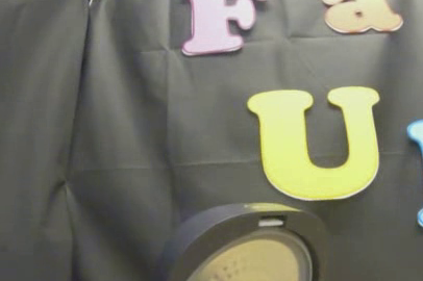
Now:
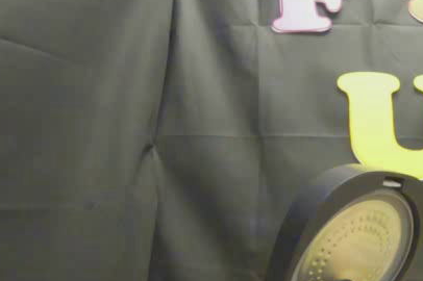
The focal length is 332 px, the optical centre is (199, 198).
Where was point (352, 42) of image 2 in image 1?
[265, 59]
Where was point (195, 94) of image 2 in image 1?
[104, 125]
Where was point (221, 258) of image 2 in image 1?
out of view
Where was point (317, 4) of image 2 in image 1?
[229, 22]
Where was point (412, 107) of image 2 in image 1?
[326, 123]
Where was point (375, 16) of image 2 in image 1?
[290, 29]
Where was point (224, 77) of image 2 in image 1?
[133, 106]
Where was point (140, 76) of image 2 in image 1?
[49, 110]
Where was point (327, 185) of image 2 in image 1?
[193, 232]
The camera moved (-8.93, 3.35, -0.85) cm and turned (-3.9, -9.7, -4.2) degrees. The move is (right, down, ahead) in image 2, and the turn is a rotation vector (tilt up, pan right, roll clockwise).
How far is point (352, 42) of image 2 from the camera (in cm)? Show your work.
In image 1: (265, 59)
Lens distortion: too large to triangulate
Depth by eye ≈ 81.6 cm
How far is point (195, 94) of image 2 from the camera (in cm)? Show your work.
In image 1: (104, 125)
Lens distortion: too large to triangulate
Depth by eye ≈ 97.0 cm
